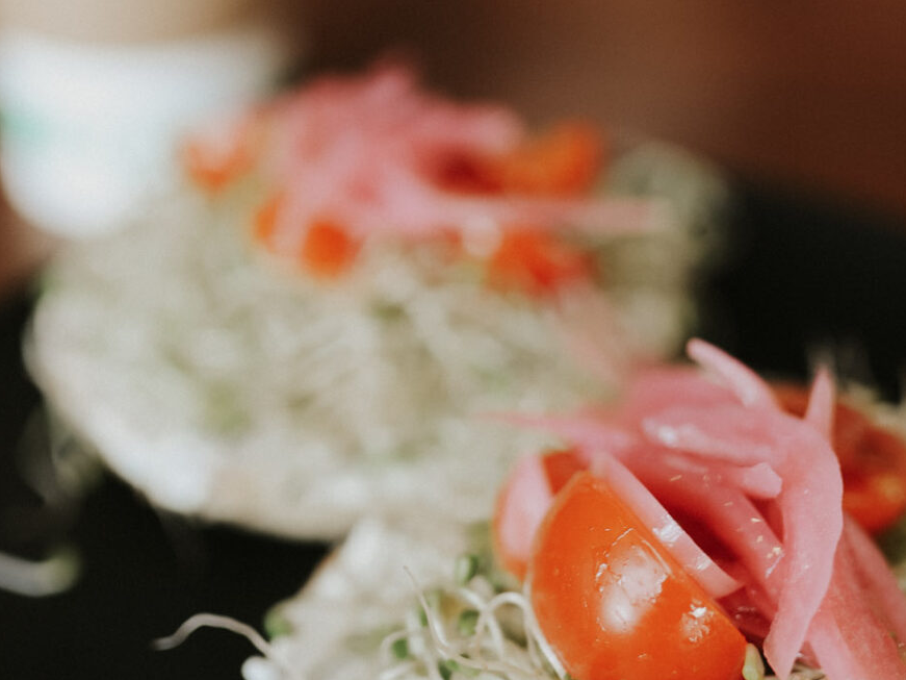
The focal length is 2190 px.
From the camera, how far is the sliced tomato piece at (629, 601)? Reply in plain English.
About 10.7 in.
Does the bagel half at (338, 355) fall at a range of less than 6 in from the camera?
nope
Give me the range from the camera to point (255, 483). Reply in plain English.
Roughly 13.5 in.
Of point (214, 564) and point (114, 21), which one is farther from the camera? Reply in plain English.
The farther one is point (114, 21).
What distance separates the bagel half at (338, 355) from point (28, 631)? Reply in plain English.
About 2.7 in.
